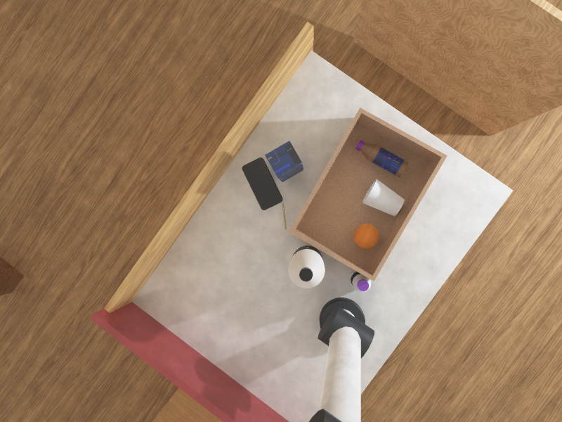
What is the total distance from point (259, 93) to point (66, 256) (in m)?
1.411

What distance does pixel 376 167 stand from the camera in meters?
1.237

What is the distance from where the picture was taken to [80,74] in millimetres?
2011

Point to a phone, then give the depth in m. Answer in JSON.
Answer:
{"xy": [262, 183], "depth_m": 1.256}

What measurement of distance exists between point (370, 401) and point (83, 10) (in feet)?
7.360

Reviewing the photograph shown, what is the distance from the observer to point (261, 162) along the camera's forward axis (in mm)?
1257

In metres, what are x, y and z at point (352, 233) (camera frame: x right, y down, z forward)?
(0.208, 0.065, 1.242)

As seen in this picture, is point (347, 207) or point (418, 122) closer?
point (347, 207)

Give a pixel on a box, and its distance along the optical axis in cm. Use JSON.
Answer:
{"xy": [284, 162], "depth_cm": 107.1}

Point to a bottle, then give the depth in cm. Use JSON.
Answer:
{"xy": [306, 266], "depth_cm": 96.3}

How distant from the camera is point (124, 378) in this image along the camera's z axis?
1990 mm

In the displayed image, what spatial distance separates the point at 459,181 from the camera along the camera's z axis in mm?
1223

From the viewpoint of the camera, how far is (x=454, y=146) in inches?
74.17

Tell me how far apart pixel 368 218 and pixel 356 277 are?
18.3 cm

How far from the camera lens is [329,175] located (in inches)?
49.11

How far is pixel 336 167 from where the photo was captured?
4.088 ft

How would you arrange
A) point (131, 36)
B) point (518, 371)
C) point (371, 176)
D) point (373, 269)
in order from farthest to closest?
point (131, 36) > point (518, 371) > point (371, 176) > point (373, 269)

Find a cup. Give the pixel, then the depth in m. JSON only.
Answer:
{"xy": [383, 198], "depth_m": 1.164}

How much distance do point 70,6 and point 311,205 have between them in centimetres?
163.4

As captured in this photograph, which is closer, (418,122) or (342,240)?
(342,240)

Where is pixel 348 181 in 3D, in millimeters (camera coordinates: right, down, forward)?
(196, -85, 1243)
